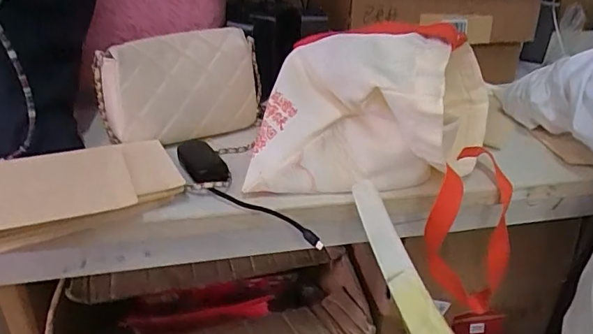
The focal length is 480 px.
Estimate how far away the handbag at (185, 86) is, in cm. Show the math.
Edge pixels: (95, 85), (256, 85)
True size ~ 21.3 cm
Size in pixels = 256 - 95 = 161 px
Depth = focal length * true size / size in pixels = 480 * 21.3 / 161 = 63.5 cm
